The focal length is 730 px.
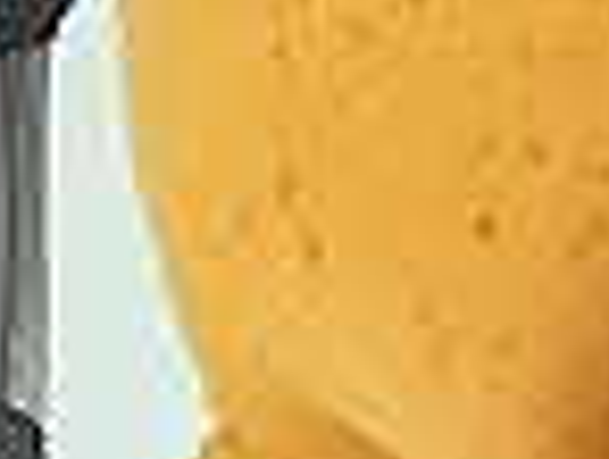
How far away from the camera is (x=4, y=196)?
1.414 feet

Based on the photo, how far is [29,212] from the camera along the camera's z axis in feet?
1.429

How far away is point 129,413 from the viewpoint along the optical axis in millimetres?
302

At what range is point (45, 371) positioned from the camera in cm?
45.5

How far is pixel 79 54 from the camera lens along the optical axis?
1.041 feet

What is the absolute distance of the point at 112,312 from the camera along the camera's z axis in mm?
306

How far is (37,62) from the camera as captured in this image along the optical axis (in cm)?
42.0
